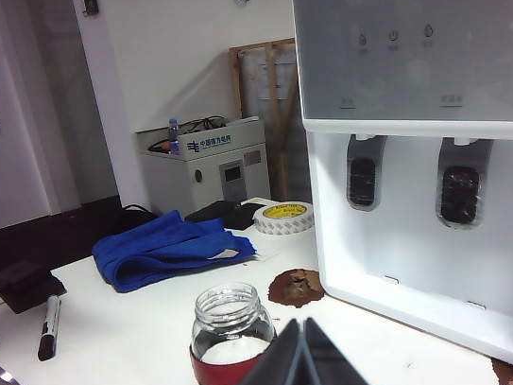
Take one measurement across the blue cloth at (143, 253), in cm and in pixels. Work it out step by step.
True size ≈ 20.4 cm
Edge pixels: (96, 266), (230, 230)
Apparent size = √((230 - 96)² + (266 - 230)²) = 139 px
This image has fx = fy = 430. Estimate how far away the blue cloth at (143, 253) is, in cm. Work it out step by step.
Distance = focal length · true size / apparent size = 430 · 20.4 / 139 = 63.1 cm
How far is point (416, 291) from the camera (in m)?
0.472
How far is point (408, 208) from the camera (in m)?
0.445
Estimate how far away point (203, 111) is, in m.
2.191
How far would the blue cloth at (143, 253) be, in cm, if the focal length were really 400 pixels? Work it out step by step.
Distance = focal length · true size / apparent size = 400 · 20.4 / 139 = 58.7 cm
